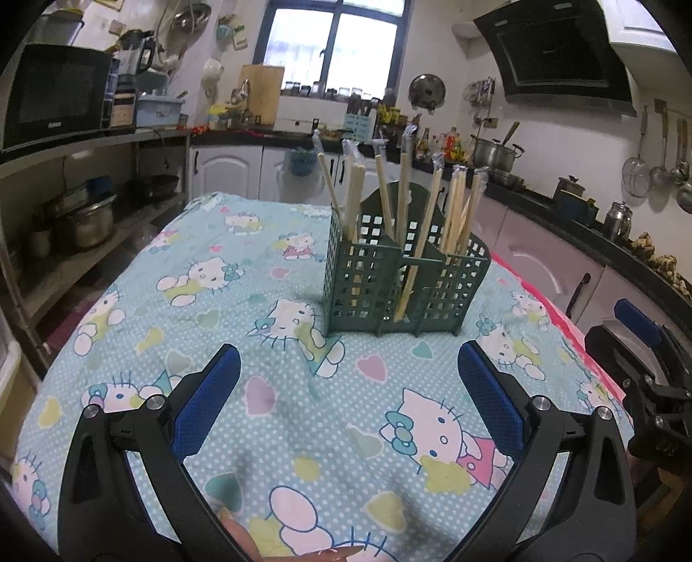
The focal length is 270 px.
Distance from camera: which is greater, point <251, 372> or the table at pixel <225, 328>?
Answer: Between the table at pixel <225, 328> and point <251, 372>, the one that lies farther from the camera is the table at pixel <225, 328>.
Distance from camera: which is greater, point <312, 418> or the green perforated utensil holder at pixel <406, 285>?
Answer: Between the green perforated utensil holder at pixel <406, 285> and point <312, 418>, the one that lies farther from the camera is the green perforated utensil holder at pixel <406, 285>.
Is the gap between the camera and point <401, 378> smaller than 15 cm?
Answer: no
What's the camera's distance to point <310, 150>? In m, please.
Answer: In camera coordinates, point <310, 150> has a depth of 1.274 m.
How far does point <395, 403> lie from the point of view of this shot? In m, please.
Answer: In this image, the depth of point <395, 403> is roughly 0.215 m.
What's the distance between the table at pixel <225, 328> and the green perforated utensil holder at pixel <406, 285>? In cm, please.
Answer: The table at pixel <225, 328> and the green perforated utensil holder at pixel <406, 285> are 19.8 cm apart.
